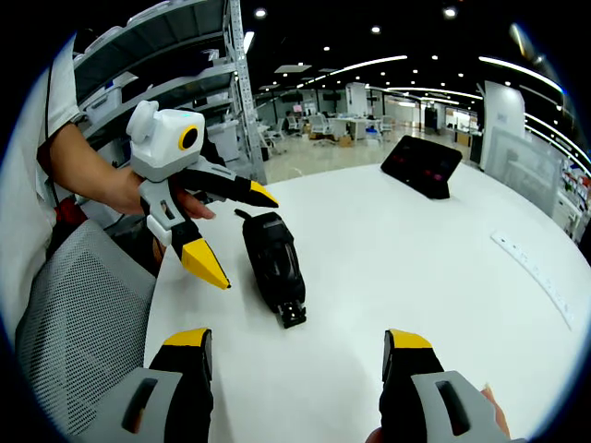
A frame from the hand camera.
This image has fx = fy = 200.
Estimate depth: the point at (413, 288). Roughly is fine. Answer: 20 centimetres.
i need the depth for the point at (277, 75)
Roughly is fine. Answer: 424 centimetres.
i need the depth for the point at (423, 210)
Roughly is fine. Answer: 32 centimetres.
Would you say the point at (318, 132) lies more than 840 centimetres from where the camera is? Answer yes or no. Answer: No.
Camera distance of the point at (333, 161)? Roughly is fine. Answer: 302 centimetres.
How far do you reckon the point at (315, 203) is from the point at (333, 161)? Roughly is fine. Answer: 291 centimetres.
